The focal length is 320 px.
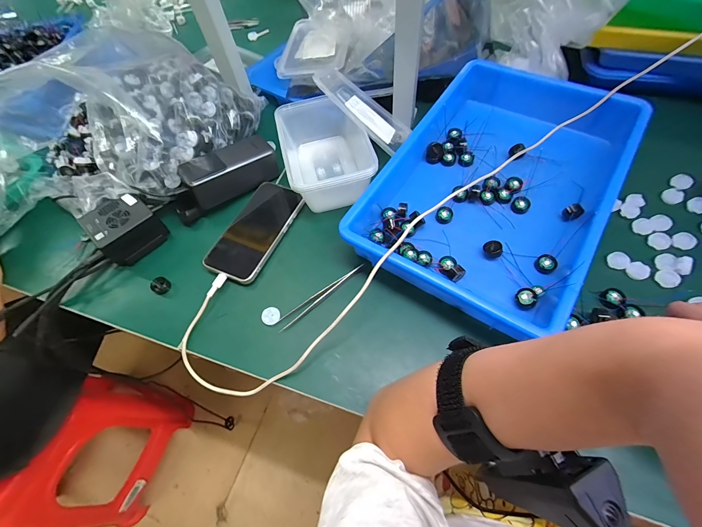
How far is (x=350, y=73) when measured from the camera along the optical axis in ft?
1.60

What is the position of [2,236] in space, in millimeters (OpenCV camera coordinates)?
(-523, -40, 479)

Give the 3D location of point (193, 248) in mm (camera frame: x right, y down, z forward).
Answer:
(-222, -21, 451)

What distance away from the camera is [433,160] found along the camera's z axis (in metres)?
0.47

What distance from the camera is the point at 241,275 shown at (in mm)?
401

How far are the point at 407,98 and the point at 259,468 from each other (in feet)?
3.35

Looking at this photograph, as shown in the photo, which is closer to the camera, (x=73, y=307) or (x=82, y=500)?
(x=73, y=307)

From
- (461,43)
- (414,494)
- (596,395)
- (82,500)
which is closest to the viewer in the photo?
(596,395)

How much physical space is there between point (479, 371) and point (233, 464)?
1031 millimetres

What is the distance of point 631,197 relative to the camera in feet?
1.36

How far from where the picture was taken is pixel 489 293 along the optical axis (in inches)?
14.73

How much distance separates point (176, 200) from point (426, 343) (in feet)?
1.33

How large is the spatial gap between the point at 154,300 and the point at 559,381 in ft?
1.44

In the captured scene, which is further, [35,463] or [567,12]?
[35,463]

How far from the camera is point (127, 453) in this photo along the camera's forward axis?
102.3cm

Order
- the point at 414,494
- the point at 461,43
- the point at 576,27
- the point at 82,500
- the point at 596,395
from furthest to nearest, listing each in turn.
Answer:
the point at 82,500 > the point at 461,43 > the point at 576,27 > the point at 414,494 > the point at 596,395

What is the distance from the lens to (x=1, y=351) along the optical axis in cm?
54.7

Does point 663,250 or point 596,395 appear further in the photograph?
point 663,250

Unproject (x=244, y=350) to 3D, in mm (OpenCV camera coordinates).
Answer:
(-126, 104, 381)

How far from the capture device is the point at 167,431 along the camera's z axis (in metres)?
0.92

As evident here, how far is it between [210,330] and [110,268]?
192mm

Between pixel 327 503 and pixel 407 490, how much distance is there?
60 millimetres

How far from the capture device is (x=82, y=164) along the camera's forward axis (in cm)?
47.6
